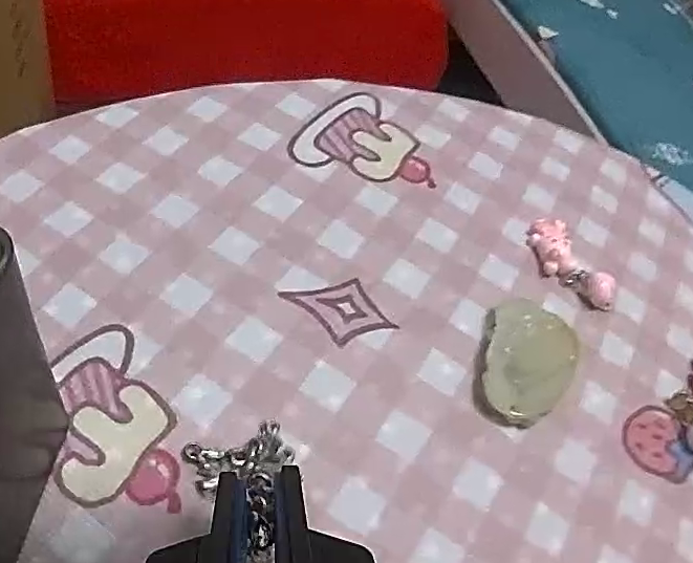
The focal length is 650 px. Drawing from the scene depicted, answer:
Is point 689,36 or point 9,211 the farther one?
point 689,36

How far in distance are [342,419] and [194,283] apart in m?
0.059

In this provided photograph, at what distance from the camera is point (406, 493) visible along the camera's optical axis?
0.161 meters

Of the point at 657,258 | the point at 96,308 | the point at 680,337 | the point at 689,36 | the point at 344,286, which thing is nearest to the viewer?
the point at 96,308

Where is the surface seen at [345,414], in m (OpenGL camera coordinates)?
(0.000, -0.035, -0.171)

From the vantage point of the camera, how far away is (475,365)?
0.190m

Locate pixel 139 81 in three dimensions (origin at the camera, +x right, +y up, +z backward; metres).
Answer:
(-0.370, 0.377, -1.116)

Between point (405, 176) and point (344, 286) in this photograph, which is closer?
point (344, 286)

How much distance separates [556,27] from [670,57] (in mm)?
277

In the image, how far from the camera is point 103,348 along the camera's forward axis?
167 millimetres

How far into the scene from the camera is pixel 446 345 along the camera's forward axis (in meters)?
0.192

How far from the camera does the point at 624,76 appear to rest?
3.195 ft

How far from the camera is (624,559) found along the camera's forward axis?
0.527ft

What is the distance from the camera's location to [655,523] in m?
0.170

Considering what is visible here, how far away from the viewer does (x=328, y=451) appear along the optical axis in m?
0.163

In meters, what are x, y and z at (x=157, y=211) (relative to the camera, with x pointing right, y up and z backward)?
(-0.060, 0.023, -0.201)

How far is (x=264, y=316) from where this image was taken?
18.5 centimetres

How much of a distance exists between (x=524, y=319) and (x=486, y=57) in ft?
3.487

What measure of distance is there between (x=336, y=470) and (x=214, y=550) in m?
0.074

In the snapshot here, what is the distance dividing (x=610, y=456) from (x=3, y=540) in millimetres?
167

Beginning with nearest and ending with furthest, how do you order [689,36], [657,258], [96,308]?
[96,308] → [657,258] → [689,36]

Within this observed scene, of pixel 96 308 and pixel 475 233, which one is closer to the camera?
pixel 96 308

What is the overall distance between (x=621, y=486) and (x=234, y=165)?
0.164 m
